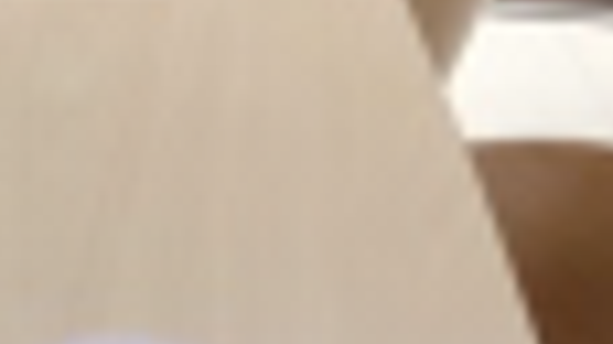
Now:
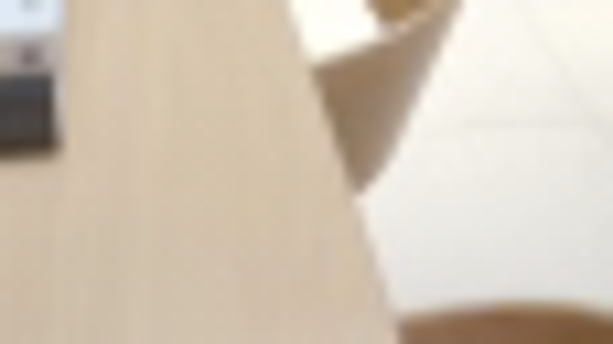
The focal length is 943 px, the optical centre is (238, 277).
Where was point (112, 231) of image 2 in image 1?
[214, 33]
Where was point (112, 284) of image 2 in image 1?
[213, 67]
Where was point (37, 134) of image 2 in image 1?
out of view
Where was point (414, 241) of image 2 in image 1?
hidden
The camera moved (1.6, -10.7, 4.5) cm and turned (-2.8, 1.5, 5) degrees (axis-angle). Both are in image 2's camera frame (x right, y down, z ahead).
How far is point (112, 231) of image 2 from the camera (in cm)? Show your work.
In image 1: (214, 33)
Lens distortion: small
Corrected for the turn = (214, 33) rotated by (2.8, -1.5, -5) degrees = (165, -13)
Shift in y = -13 - 231 = -244 px
Pixels from centre = -13 - 277 = -290 px
Depth = (focal length × move down - pixels from centre × move ahead) / shift = (943 × (-10.7) - (-290) × 4.5) / (-244) = (-10090.1 - (-1305)) / (-244) = -8785.1 / (-244) = 36.0 cm
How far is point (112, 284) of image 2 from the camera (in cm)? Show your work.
In image 1: (213, 67)
Lens distortion: small
Corrected for the turn = (213, 67) rotated by (2.8, -1.5, -5) degrees = (167, 22)
Shift in y = 22 - 284 = -262 px
Pixels from centre = 22 - 277 = -255 px
Depth = (focal length × move down - pixels from centre × move ahead) / shift = (943 × (-10.7) - (-255) × 4.5) / (-262) = (-10090.1 - (-1147.5)) / (-262) = -8942.6 / (-262) = 34.1 cm
